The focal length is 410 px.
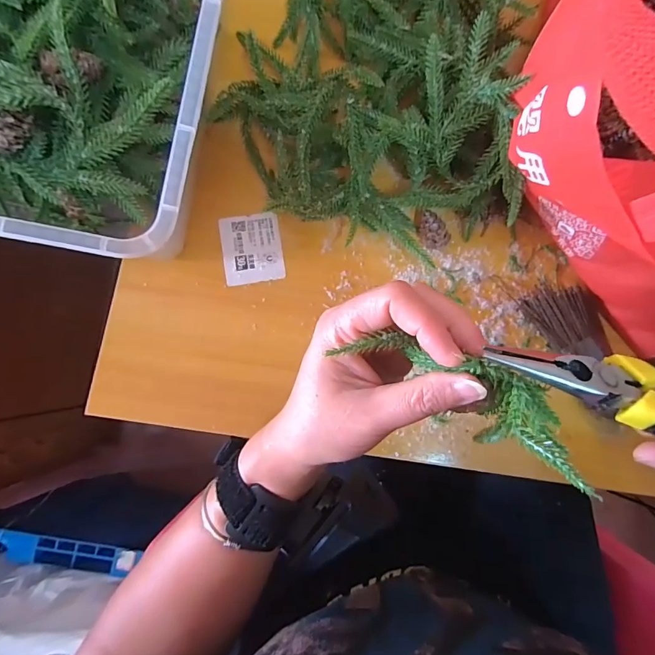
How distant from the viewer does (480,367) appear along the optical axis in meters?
0.170

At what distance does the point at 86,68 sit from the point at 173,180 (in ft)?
0.396

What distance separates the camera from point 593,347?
314 mm

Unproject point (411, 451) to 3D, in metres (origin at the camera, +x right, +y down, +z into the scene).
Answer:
(0.071, 0.101, 0.333)

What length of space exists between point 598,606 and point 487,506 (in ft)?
0.441

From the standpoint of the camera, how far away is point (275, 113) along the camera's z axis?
307 millimetres

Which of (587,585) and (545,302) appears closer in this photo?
(545,302)

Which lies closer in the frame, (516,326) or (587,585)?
(516,326)

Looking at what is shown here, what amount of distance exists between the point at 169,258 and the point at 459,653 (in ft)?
1.063

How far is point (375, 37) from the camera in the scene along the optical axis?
1.038ft

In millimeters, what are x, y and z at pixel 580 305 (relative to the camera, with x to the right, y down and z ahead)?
(211, -18, 319)

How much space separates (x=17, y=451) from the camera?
1.942ft

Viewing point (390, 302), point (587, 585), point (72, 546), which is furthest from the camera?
point (72, 546)

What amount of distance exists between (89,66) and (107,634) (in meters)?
0.343

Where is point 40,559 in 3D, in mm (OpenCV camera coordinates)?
(-339, 276, 536)

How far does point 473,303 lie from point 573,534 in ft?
0.811

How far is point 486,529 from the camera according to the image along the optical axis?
1.312 feet

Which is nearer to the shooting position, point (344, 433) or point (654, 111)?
point (654, 111)

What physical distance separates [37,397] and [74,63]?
499 millimetres

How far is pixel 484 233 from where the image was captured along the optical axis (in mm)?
345

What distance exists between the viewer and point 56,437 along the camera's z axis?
66.1cm

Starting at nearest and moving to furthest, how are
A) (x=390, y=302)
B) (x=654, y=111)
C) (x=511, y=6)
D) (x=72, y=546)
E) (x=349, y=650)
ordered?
(x=654, y=111), (x=390, y=302), (x=349, y=650), (x=511, y=6), (x=72, y=546)

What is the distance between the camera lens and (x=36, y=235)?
0.204 m
